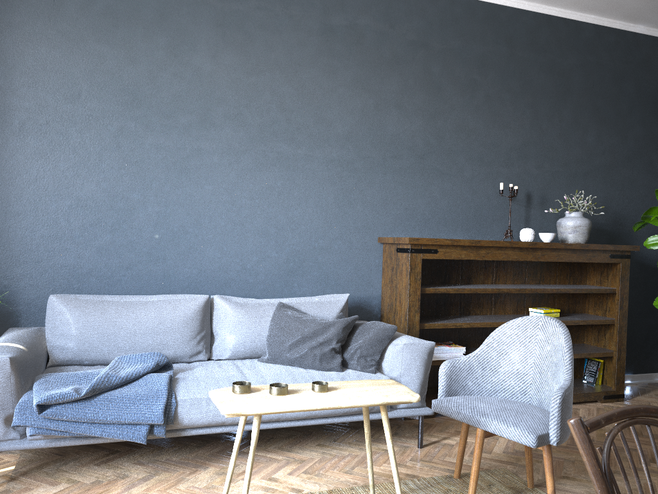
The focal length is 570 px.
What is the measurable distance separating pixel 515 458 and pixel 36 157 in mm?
3140

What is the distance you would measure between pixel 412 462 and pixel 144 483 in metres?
1.32

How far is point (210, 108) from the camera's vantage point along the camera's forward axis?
3.58 metres

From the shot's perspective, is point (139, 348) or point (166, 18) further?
point (166, 18)

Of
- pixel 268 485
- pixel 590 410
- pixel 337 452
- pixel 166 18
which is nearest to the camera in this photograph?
pixel 268 485

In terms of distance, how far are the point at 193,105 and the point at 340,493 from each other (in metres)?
2.40

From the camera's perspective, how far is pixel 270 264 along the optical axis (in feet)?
12.3

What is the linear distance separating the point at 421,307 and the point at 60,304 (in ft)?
7.70

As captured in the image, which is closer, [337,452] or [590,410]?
[337,452]

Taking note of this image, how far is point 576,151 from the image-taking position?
4570 millimetres

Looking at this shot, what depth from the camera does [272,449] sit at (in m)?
3.07

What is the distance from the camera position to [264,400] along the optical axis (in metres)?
2.06

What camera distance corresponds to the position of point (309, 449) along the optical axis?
10.1ft

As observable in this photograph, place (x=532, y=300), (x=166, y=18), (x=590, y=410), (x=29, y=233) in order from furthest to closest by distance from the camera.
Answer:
(x=532, y=300) → (x=590, y=410) → (x=166, y=18) → (x=29, y=233)

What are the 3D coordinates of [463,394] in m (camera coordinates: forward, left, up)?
(2.76, -0.65, -0.67)

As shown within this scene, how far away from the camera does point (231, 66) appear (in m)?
3.62

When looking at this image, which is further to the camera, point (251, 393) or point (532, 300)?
point (532, 300)

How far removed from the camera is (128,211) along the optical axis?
11.3 feet

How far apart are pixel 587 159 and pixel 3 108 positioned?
164 inches

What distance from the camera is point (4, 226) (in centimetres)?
322

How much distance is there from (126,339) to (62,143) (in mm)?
1209

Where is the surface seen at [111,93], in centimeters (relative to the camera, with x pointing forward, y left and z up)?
(338, 129, 96)

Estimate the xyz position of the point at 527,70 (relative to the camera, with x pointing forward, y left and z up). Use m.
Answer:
(4.39, -1.53, 1.43)
